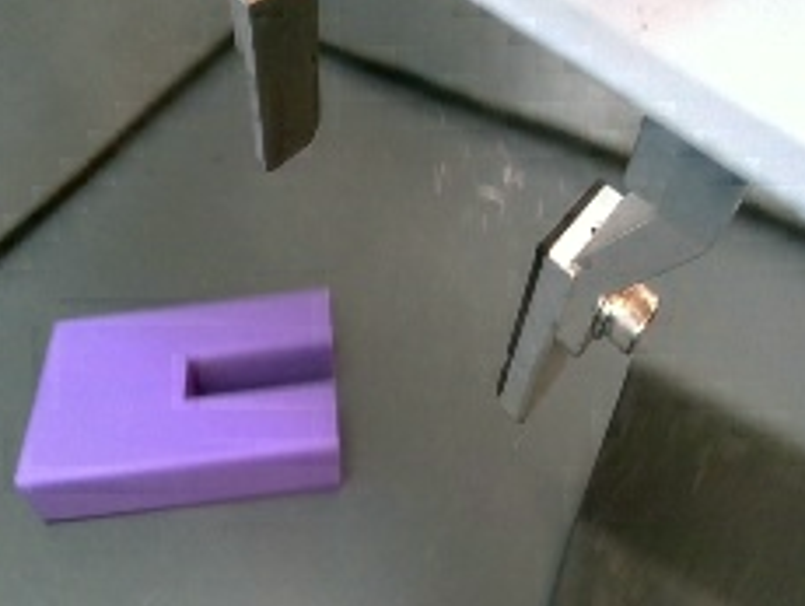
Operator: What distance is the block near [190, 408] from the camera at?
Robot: Approximately 17.8 cm.
